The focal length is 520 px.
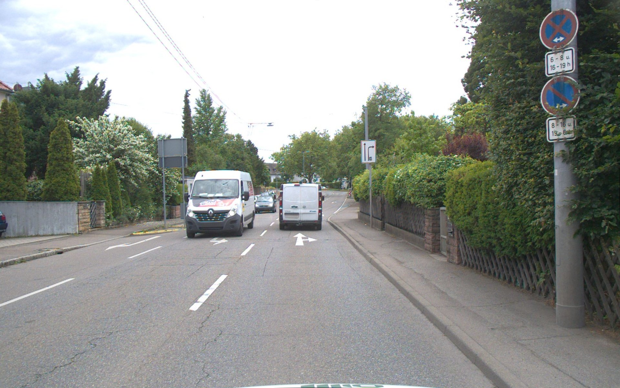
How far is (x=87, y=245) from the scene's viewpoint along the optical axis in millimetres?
17184

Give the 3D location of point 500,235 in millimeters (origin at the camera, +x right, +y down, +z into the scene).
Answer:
(2732, 625, 7677)

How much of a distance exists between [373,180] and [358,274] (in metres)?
12.3

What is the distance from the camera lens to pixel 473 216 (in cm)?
863

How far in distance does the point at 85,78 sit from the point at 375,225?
24.7 m

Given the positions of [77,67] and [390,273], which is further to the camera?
[77,67]

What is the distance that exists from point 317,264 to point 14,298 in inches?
222

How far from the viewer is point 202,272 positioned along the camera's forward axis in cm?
989

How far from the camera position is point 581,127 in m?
5.18

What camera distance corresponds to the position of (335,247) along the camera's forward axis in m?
14.9

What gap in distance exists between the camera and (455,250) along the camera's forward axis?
1035cm

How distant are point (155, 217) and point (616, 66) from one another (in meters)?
29.5

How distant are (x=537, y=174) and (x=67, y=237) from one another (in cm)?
1804

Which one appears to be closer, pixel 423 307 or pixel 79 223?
pixel 423 307

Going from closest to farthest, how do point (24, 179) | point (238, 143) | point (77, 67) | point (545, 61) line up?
point (545, 61) → point (24, 179) → point (77, 67) → point (238, 143)

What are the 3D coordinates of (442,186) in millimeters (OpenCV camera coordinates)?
(2938, -95, 12038)

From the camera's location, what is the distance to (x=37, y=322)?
6.11 metres

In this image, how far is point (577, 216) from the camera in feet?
17.7

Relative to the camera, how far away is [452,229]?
409 inches

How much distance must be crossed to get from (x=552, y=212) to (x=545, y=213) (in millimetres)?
230

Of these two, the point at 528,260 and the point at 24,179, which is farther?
the point at 24,179

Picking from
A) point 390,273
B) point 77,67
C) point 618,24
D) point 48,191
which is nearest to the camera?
point 618,24

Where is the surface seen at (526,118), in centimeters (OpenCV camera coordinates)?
(249, -81, 614)
